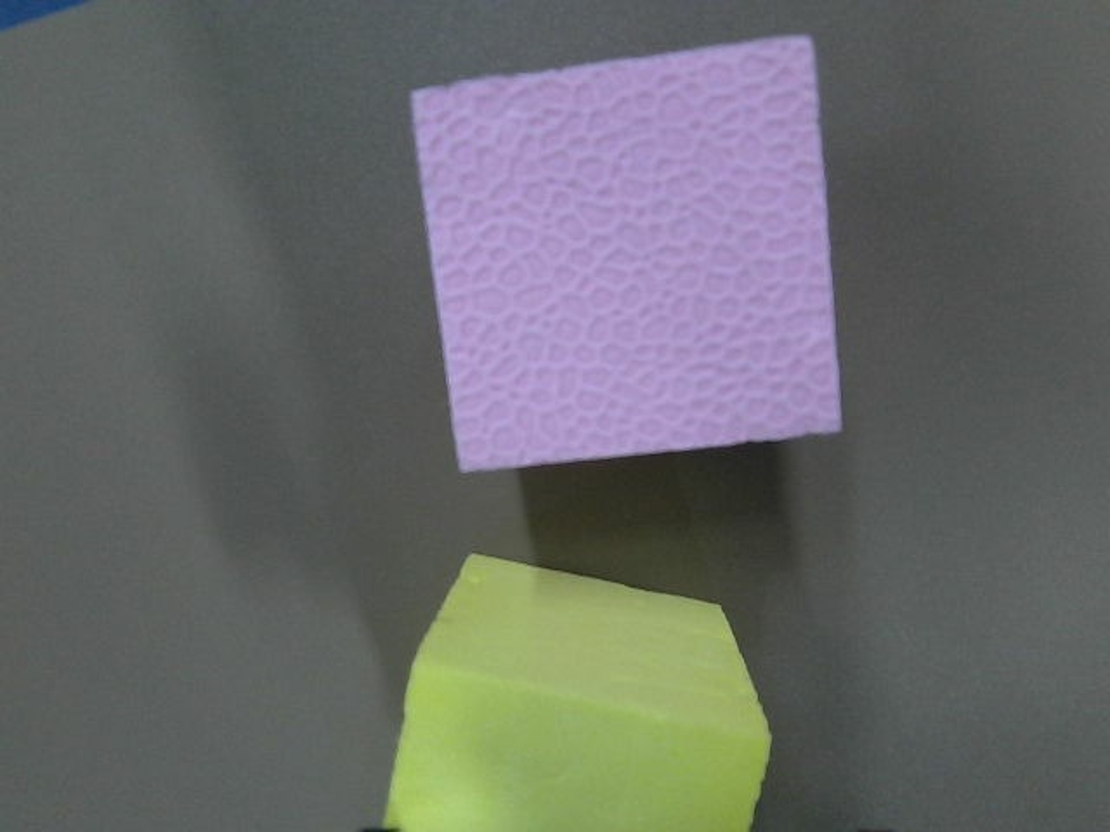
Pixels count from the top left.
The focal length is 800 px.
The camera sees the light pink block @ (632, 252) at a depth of 0.124 m.
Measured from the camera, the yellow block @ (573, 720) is 0.135 m away.
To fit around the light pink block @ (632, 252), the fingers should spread 0.061 m.
